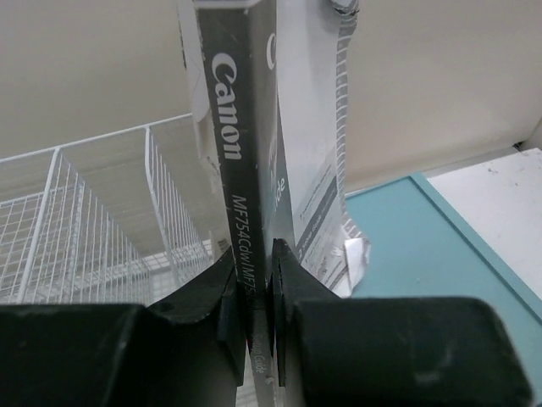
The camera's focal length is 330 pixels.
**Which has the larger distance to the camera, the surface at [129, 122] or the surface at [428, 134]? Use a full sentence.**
Of the surface at [129, 122] and the surface at [428, 134], the one with the larger depth is the surface at [428, 134].

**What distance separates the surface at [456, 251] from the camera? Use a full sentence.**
Along the camera's viewing axis, the surface at [456, 251] is 0.315m out.

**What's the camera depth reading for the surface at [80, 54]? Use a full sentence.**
The surface at [80, 54] is at a depth of 0.308m.

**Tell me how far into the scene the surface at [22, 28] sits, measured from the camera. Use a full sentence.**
Judging by eye, the surface at [22, 28] is 0.281m from the camera.

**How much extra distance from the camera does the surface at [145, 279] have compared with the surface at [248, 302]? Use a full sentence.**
The difference in camera distance, the surface at [145, 279] minus the surface at [248, 302], is 0.389m.

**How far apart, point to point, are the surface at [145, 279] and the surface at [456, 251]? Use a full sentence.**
Measured point to point, the surface at [145, 279] and the surface at [456, 251] are 0.411m apart.

